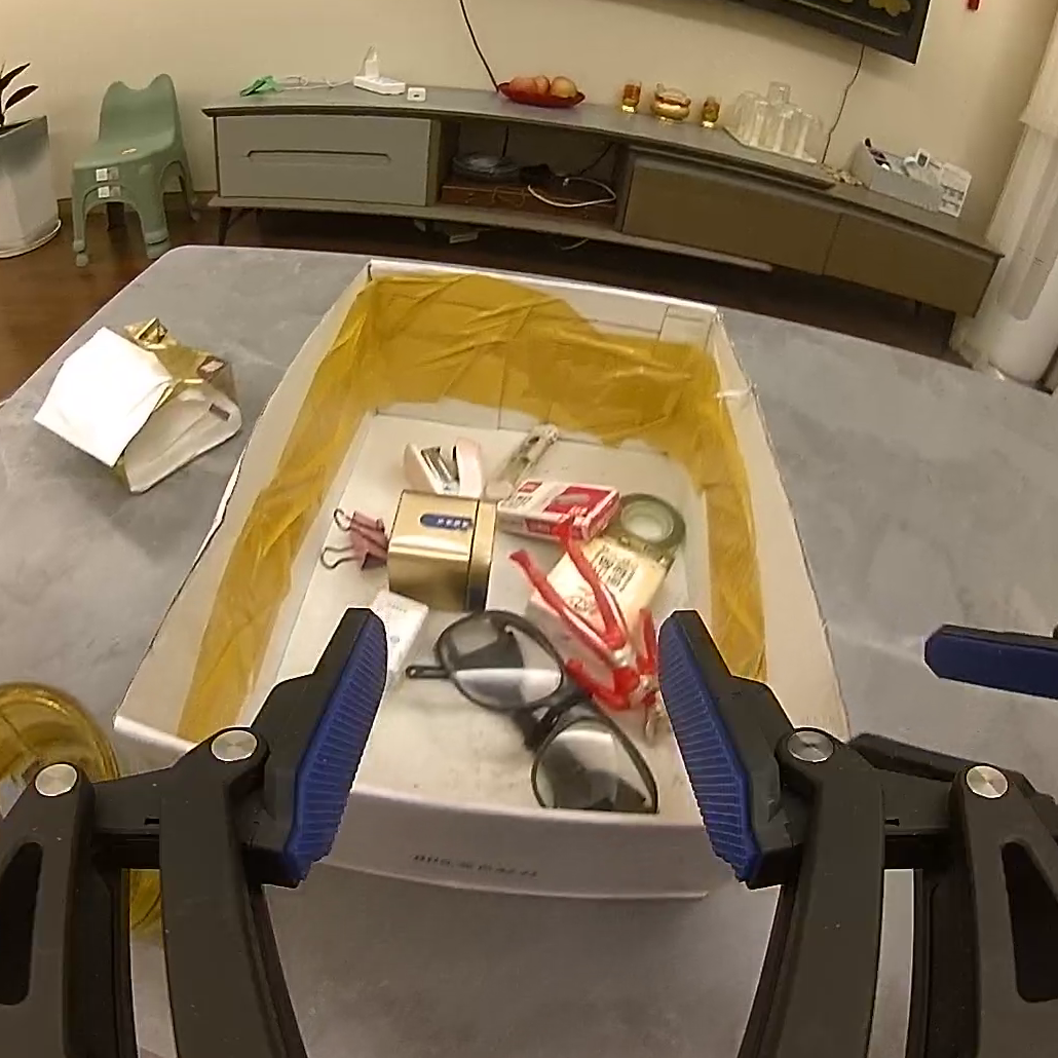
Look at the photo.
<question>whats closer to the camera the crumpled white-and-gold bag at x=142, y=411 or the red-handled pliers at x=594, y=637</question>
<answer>red-handled pliers</answer>
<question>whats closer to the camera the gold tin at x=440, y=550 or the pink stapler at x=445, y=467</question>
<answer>gold tin</answer>
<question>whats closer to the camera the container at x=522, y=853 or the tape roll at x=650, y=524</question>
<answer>container</answer>
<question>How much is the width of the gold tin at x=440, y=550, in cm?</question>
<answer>5.2</answer>
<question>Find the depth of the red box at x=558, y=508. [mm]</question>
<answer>347</answer>
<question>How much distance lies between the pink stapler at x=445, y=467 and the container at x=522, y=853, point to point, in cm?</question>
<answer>24.6</answer>
